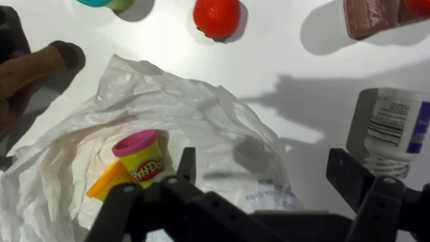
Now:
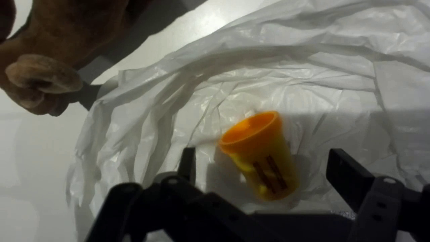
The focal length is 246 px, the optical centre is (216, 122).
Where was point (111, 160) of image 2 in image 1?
[28, 208]
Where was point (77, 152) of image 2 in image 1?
out of view
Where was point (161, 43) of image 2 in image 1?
[48, 119]
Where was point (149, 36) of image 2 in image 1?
[37, 116]
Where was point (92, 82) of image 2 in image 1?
[7, 154]
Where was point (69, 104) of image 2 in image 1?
out of view
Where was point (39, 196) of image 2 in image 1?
out of view
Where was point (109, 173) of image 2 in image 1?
[29, 217]
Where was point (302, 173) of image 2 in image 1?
hidden
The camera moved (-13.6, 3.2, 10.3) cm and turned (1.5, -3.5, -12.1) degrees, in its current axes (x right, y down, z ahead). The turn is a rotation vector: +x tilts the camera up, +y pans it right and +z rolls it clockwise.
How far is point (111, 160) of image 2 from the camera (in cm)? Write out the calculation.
Match in image 1: (28, 208)
Lens distortion: small
With the camera's turn undone = (28, 208) rotated by (-1.5, 3.5, 12.1) degrees = (36, 173)
Shift in x = 36 − 111 = -75 px
Pixels from centre = 36 − 216 = -180 px
Depth = (focal length × move right − pixels from centre × move ahead) ÷ shift = (246 × (-13.6) − (-180) × 10.3) ÷ (-75) = (-3345.6 − (-1854)) ÷ (-75) = -1491.6 ÷ (-75) = 19.9 cm
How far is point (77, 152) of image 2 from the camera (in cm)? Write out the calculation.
Match in image 1: out of view, so can't triangulate
Depth ≈ 18.3 cm
